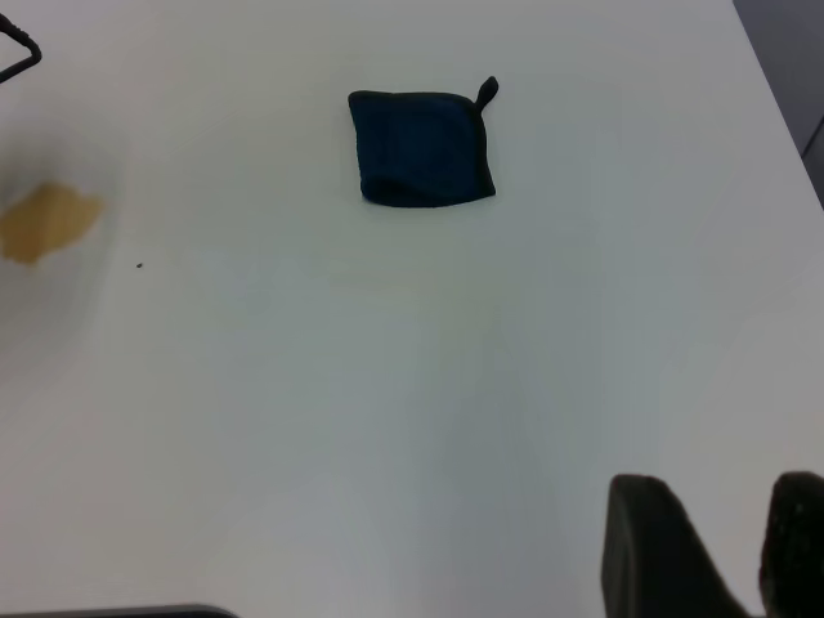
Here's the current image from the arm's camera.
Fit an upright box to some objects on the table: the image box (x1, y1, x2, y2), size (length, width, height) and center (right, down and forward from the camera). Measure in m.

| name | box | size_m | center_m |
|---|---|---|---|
| dark blue fabric pouch | [349, 77, 498, 207] | [0.118, 0.112, 0.017] | [0.010, -0.133, 0.637] |

